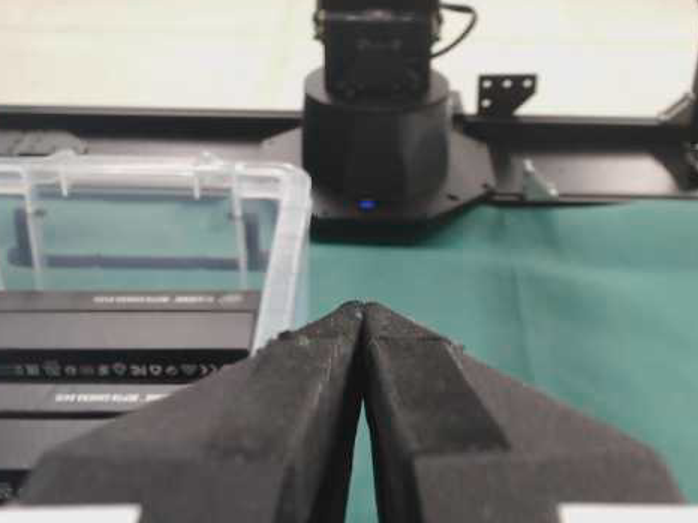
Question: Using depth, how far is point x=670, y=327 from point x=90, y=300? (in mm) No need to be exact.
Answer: Roughly 373 millimetres.

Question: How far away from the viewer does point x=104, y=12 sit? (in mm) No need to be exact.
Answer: Roughly 2319 millimetres.

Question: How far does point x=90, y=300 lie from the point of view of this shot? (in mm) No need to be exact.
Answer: Roughly 475 millimetres.

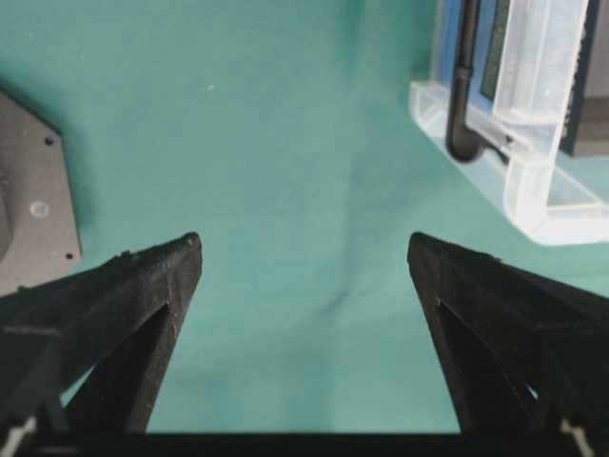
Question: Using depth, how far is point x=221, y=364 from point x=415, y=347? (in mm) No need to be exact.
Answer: Roughly 164 millimetres.

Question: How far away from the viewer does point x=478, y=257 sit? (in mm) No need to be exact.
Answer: Roughly 135 millimetres.

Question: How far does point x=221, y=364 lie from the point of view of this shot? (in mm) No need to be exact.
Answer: Roughly 487 millimetres.

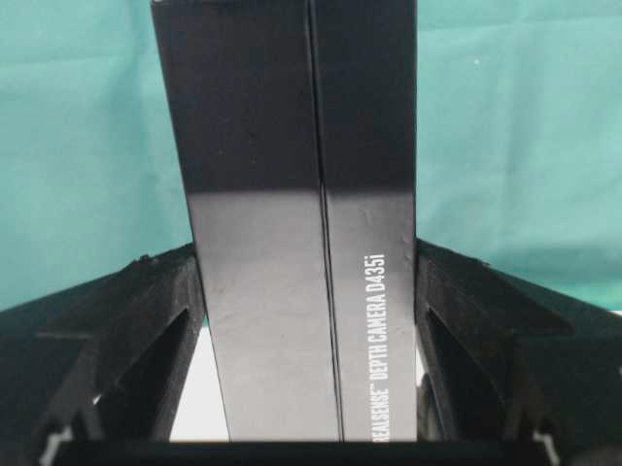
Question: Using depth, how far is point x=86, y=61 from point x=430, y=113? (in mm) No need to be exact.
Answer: Roughly 241 millimetres.

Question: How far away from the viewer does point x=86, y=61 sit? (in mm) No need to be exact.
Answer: Roughly 419 millimetres.

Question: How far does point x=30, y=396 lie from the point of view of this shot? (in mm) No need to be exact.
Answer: Roughly 87 millimetres.

